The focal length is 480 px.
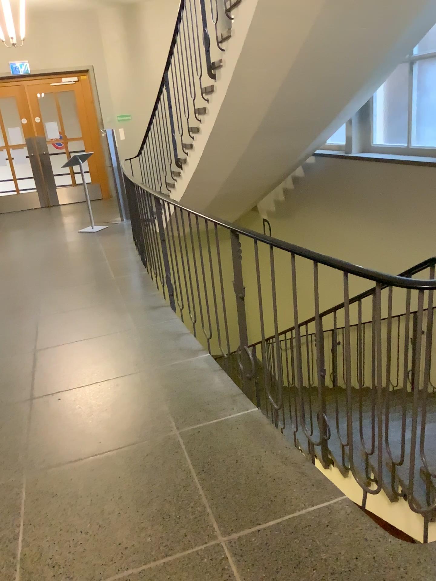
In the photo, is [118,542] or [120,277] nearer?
[118,542]

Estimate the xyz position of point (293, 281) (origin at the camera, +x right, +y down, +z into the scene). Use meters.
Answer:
(0.31, -0.01, 1.97)

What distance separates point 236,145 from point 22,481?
3.60m

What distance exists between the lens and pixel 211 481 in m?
1.97

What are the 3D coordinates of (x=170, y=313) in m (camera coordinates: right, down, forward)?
(-0.36, 0.22, 3.68)

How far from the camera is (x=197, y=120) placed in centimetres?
461

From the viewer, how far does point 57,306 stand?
412 centimetres

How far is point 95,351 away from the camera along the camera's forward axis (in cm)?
322

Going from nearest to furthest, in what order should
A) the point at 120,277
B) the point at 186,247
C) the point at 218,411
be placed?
the point at 218,411 → the point at 186,247 → the point at 120,277

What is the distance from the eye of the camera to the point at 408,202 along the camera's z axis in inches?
182

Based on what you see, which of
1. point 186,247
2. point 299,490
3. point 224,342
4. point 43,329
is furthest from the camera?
point 43,329

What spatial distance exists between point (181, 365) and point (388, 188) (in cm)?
304

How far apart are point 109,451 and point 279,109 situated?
3.13m

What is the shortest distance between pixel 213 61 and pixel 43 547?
12.0 feet

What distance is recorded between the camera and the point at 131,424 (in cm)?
239

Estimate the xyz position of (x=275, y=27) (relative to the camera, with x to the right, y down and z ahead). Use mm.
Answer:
(386, -1715, 3217)

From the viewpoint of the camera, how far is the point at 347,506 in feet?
5.79

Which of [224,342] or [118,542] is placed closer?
[118,542]

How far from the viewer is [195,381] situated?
272 cm

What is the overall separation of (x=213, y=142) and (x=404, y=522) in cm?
368

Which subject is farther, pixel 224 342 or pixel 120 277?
pixel 120 277

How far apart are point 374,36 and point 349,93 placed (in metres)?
0.73

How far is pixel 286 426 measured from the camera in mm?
3561
